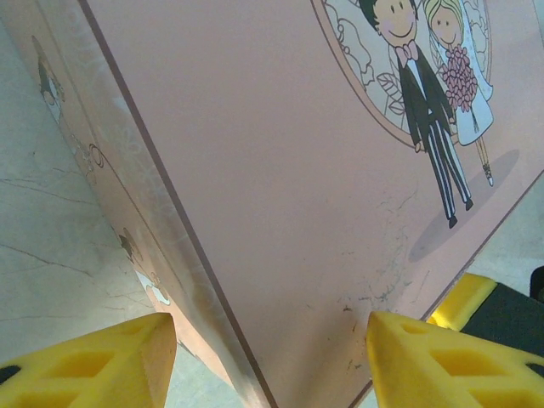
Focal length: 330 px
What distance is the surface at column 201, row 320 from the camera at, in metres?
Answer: Estimated at 0.081 metres.
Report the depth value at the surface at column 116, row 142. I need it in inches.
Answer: That's 2.7 inches.
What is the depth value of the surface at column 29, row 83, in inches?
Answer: I'd estimate 4.9 inches.
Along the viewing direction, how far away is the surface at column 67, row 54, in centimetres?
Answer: It's 7.2 centimetres away.
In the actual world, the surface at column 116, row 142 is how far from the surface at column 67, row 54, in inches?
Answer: Close to 0.9 inches.
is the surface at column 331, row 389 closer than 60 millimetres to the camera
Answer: nope
